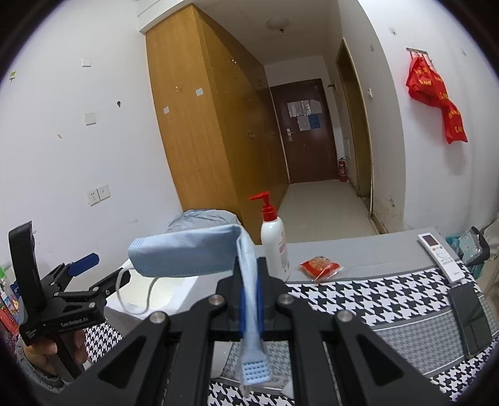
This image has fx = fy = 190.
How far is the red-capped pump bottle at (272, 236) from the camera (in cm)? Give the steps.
Actual size ~ 5.1 cm
Edge pixels: (260, 240), (285, 234)
Size in pixels = sqrt((285 - 260)**2 + (240 - 234)**2) = 26 px
Depth = focal length * actual size / size in pixels = 190 * 5.1 / 26 = 37.3 cm
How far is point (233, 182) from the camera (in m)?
1.474
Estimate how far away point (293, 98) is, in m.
3.142
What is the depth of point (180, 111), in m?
1.338
